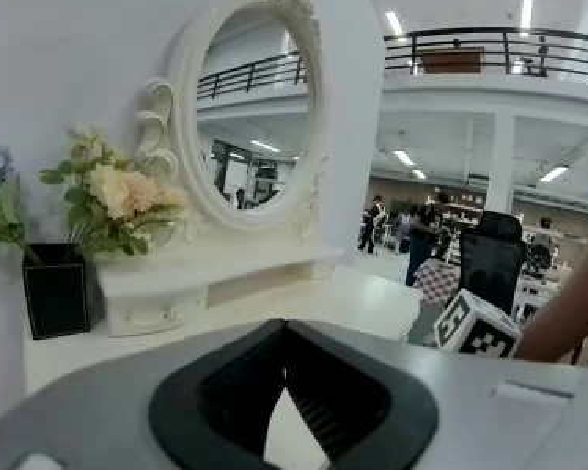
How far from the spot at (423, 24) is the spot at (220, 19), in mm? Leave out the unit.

5594

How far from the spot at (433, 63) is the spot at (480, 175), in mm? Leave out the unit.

3274

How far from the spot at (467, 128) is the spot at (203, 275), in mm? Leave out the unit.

4248

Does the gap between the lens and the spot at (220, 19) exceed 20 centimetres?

yep

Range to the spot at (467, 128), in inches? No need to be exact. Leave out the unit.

118

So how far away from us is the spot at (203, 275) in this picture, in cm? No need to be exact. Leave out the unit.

42

